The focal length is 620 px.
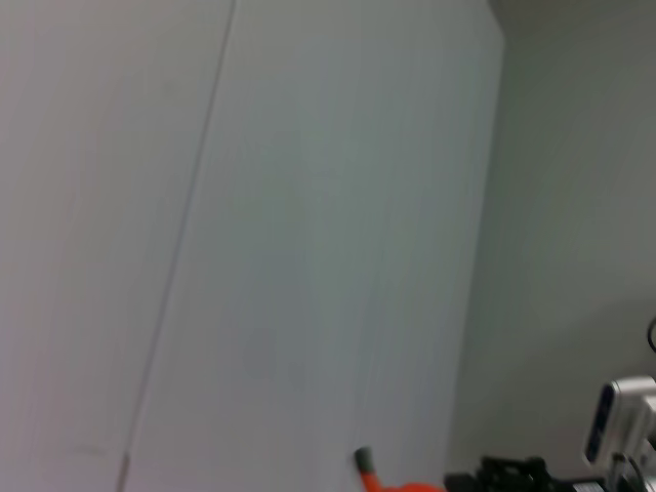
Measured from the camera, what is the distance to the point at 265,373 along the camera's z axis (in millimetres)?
640

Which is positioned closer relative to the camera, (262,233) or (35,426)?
(35,426)

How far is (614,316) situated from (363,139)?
0.521 m

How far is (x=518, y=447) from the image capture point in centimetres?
104.3

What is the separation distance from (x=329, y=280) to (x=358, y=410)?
18.5cm

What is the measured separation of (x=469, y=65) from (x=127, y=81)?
772 mm

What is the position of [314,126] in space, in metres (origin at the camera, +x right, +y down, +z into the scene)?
(-0.008, -0.139, 0.711)

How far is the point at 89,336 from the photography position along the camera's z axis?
0.466 meters

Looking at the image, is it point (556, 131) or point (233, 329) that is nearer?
point (233, 329)

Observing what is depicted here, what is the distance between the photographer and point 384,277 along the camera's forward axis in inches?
33.92

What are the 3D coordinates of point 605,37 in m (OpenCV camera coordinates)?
(0.511, -0.381, 1.136)

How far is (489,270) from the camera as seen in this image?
115.2cm

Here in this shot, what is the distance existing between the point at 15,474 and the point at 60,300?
4.67 inches

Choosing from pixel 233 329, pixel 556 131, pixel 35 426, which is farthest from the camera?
pixel 556 131

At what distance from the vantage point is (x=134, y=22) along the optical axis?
0.495 meters

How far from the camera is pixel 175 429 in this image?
0.540 metres

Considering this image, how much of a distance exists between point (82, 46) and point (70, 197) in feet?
0.361

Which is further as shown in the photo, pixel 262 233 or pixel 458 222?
pixel 458 222

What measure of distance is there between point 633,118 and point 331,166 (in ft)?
2.040

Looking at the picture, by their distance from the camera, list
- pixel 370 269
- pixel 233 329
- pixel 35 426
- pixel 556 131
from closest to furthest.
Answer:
1. pixel 35 426
2. pixel 233 329
3. pixel 370 269
4. pixel 556 131

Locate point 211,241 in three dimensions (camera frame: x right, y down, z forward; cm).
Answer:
(-10.0, -0.7, 57.1)

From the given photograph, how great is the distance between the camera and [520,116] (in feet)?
3.941

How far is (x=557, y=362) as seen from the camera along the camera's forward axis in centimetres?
103.9
